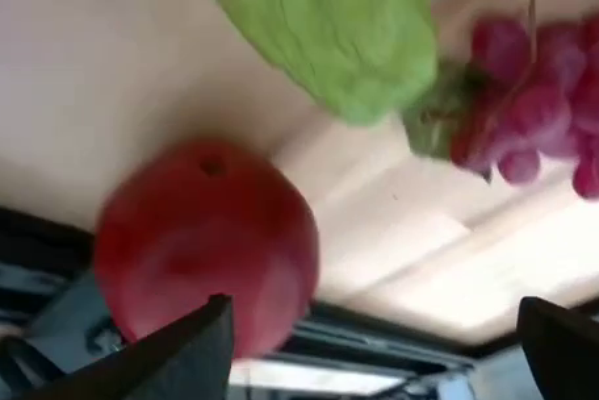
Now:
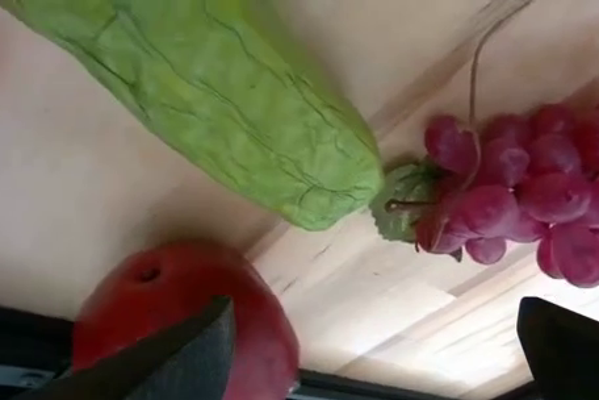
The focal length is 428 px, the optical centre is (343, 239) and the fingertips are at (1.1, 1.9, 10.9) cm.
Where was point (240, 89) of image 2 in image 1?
out of view
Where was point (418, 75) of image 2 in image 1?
out of view
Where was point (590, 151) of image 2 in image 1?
out of view
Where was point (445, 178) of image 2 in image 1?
[488, 87]
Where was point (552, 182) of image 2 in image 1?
out of view
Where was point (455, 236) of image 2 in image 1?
[494, 148]
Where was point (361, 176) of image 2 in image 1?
[417, 63]
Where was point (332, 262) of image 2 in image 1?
[359, 178]
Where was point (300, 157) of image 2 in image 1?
[357, 28]
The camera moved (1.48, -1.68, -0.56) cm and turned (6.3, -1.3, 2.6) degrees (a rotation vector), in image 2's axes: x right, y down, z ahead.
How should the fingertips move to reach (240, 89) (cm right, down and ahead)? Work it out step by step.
Same point in image 1: out of view, so can't triangulate
Estimated depth ~ 9.2 cm
Right of the camera = (x - centre x) * depth / focal length = (240 - 343) * 9.2 / 428 = -2.2 cm
Down from the camera = (y - centre y) * depth / focal length = (89 - 239) * 9.2 / 428 = -3.2 cm
From the fingertips = (right, down, depth) - fingertips = (-2.2, -3.2, 9.2) - (1.1, 1.9, 10.9) = (-3.3, -5.1, -1.7) cm
Between the fingers? no
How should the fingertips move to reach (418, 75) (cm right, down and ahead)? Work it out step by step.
Same point in image 1: out of view, so can't triangulate
Estimated depth ~ 14.1 cm
Right of the camera = (x - centre x) * depth / focal length = (418 - 343) * 14.1 / 428 = 2.5 cm
Down from the camera = (y - centre y) * depth / focal length = (75 - 239) * 14.1 / 428 = -5.4 cm
From the fingertips = (right, down, depth) - fingertips = (2.5, -5.4, 14.1) - (1.1, 1.9, 10.9) = (1.4, -7.3, 3.2) cm
Between the fingers? no
